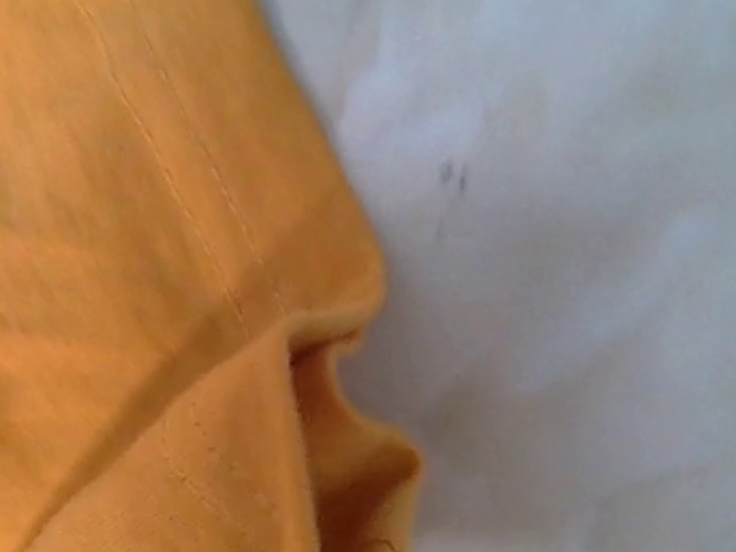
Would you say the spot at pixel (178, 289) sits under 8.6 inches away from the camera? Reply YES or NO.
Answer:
YES
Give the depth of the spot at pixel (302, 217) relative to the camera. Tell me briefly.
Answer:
Estimated at 4.6 inches.
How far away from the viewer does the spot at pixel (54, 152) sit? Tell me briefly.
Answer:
It's about 4.9 inches away.
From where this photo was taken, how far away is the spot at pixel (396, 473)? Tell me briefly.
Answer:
The spot at pixel (396, 473) sits about 4.3 inches away.
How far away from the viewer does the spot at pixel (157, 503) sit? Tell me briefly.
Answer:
The camera is 4.6 inches from the spot at pixel (157, 503).
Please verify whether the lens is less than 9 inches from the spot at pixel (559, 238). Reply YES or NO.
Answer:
YES
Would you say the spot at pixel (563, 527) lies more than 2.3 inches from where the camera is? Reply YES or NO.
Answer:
YES
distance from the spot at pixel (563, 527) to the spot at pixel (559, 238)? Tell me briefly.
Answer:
Straight line: 1.5 inches.
